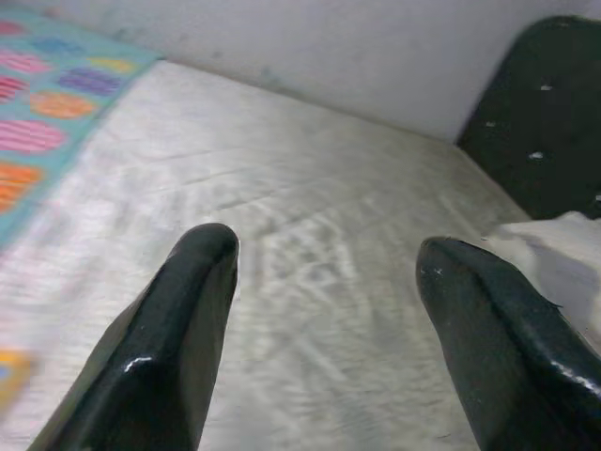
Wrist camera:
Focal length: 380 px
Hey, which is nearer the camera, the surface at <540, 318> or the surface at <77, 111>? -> The surface at <540, 318>.
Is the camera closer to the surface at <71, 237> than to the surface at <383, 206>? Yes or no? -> Yes.
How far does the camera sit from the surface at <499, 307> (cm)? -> Around 6.8 cm.
